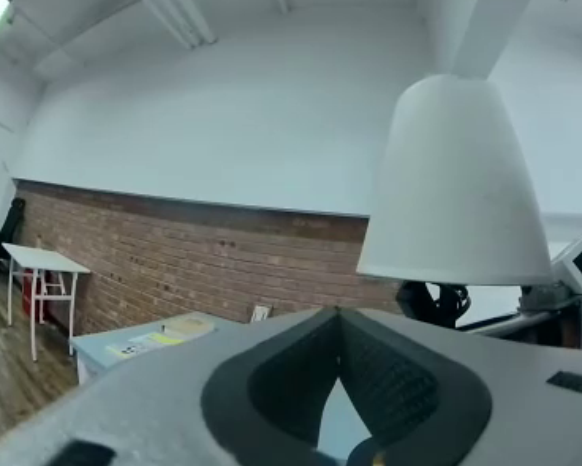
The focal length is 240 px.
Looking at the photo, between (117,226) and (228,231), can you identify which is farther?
(117,226)

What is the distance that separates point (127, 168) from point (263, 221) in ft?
3.971

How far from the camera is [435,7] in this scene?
2.834ft

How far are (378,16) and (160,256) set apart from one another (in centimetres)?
237.0

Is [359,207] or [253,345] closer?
[253,345]

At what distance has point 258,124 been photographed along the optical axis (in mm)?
1393

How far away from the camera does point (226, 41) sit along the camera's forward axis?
1606 millimetres

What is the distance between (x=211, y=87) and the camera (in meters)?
1.563

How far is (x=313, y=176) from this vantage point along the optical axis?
4.084 ft

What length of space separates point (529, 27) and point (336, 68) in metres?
1.674

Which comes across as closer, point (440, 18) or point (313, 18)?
point (440, 18)

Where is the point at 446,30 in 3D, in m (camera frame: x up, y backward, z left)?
(1.044, -0.793, -0.782)

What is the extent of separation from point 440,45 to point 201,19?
5.904ft

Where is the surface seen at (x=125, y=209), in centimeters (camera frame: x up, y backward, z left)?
(14.8, -180.3, 134.2)

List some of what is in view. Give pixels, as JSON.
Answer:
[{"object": "shade", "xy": [454, 184]}]

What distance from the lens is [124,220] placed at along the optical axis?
70.53 inches

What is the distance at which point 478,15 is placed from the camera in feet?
1.643

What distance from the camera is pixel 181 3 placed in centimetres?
128.5
